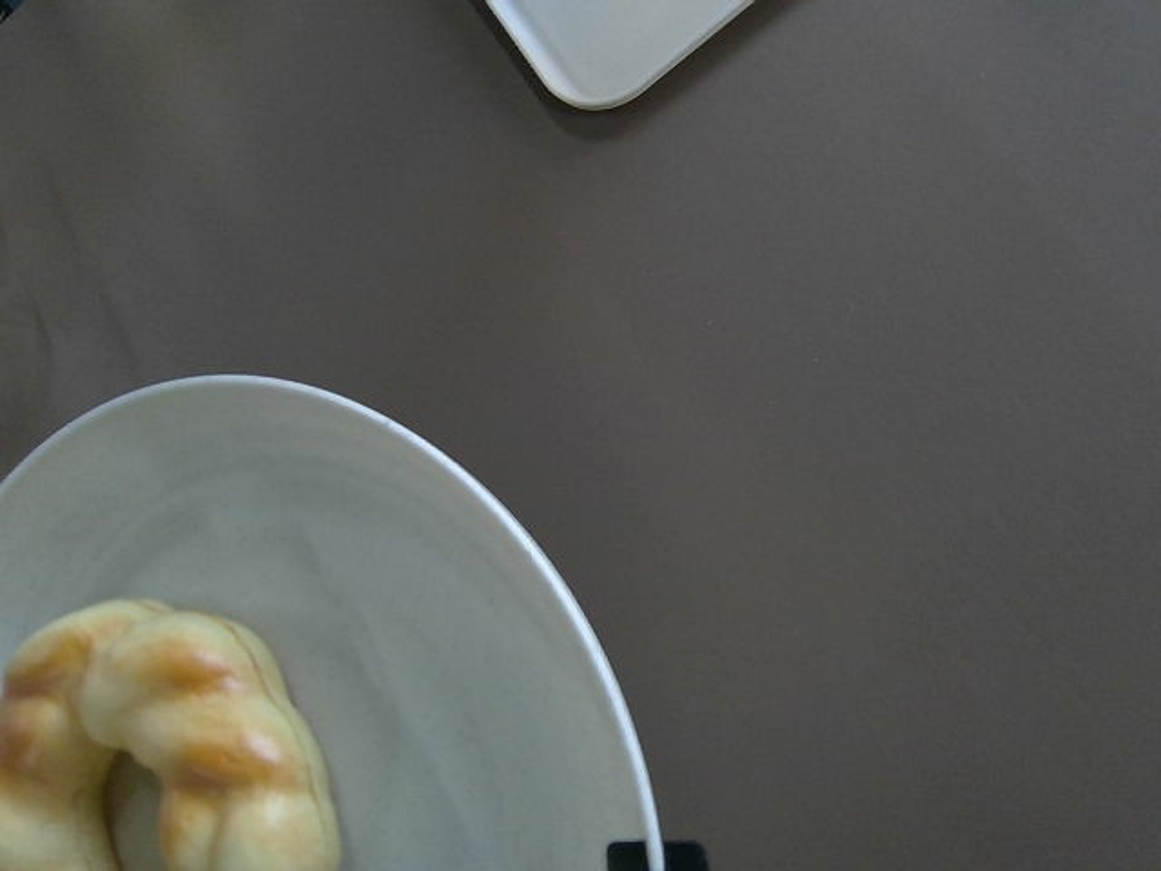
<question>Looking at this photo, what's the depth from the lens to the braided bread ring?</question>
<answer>7.1 inches</answer>
